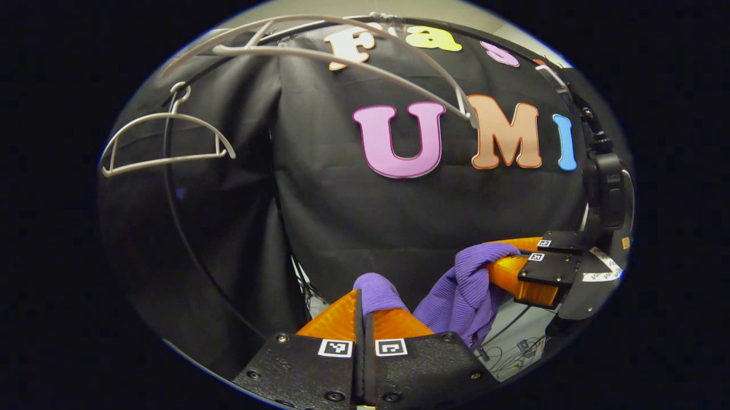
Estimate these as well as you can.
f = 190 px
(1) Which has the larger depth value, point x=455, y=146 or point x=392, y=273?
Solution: point x=392, y=273
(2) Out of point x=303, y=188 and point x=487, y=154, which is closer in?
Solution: point x=487, y=154
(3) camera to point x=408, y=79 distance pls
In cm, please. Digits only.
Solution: 44.8
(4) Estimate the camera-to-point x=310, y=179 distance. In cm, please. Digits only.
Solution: 62.1
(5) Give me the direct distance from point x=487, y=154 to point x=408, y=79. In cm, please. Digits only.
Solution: 37.7
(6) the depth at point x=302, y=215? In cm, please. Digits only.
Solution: 65.8
